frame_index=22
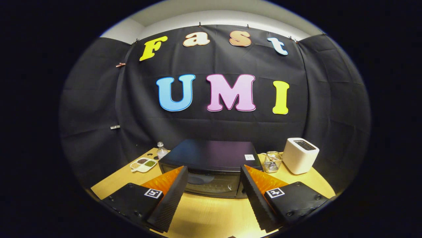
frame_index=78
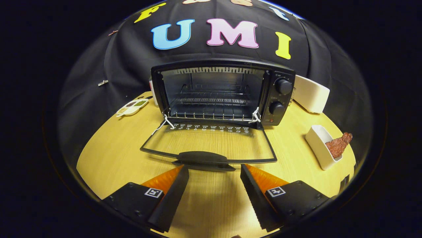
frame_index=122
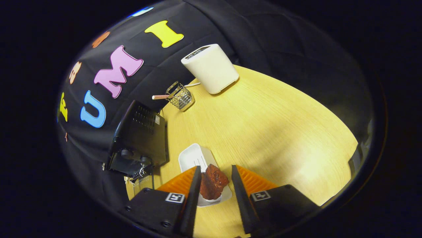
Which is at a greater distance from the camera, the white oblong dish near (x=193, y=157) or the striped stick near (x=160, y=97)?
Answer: The striped stick is more distant.
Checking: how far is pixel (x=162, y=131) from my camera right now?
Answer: That's 15.1 inches.
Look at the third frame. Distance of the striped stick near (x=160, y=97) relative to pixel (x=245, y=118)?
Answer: I'd say 11.3 inches.
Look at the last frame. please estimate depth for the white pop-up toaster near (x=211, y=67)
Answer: The depth is 10.6 inches.
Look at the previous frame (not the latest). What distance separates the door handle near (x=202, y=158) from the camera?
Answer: Approximately 6.3 inches.
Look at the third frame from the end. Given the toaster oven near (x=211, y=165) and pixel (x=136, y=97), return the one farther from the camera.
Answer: Pixel (x=136, y=97), I'd say.
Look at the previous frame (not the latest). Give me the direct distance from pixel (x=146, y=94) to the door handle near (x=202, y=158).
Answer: My estimate is 26.7 inches.
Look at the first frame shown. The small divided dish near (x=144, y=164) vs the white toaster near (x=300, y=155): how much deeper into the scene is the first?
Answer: Approximately 5.5 inches.
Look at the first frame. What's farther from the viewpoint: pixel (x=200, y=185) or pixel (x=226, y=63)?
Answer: I think pixel (x=226, y=63).
